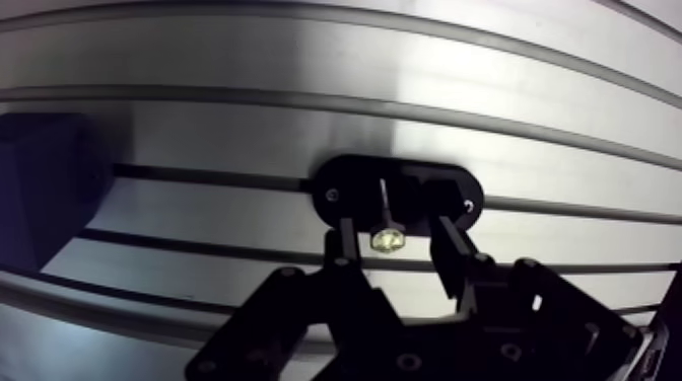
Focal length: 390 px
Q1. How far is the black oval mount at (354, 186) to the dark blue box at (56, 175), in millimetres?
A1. 175

